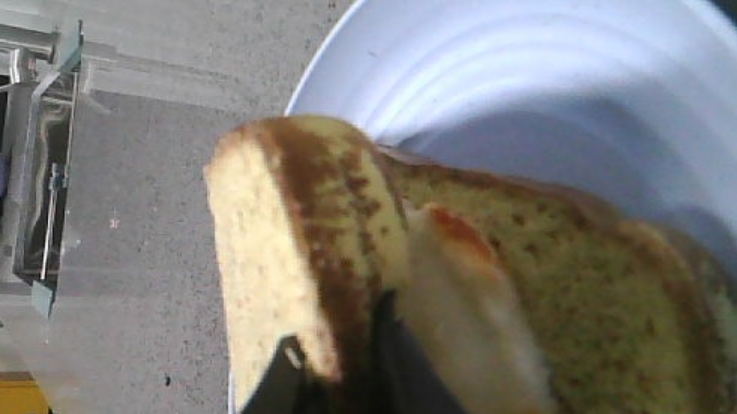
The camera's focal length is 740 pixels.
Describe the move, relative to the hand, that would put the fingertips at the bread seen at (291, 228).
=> left by 0.9 centimeters / up by 2.9 centimeters / back by 0.2 centimeters
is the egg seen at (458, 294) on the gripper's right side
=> yes
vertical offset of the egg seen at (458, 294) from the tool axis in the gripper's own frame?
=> up by 0.6 centimeters
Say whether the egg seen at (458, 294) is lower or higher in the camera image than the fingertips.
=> higher
